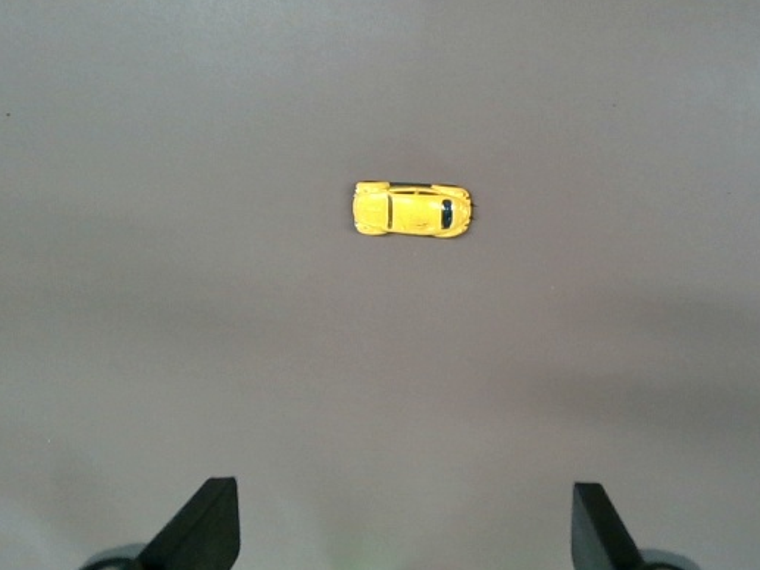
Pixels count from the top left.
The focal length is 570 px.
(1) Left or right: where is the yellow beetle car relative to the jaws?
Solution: Left!
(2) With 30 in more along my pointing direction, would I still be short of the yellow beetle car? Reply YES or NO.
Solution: NO.
